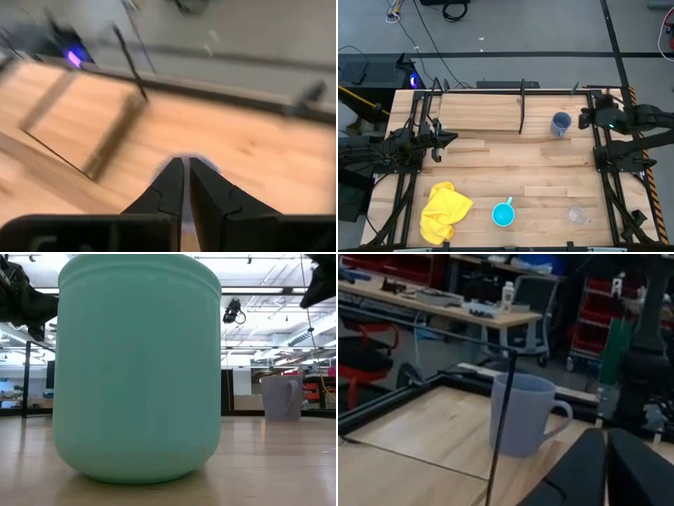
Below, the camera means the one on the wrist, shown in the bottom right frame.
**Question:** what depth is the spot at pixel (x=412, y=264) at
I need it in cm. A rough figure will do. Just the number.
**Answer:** 438

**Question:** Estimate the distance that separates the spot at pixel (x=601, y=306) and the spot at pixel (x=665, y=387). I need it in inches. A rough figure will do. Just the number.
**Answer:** 133

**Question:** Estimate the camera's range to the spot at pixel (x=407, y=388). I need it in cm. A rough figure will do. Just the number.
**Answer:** 73

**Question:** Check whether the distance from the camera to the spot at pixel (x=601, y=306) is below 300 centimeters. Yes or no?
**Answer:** no

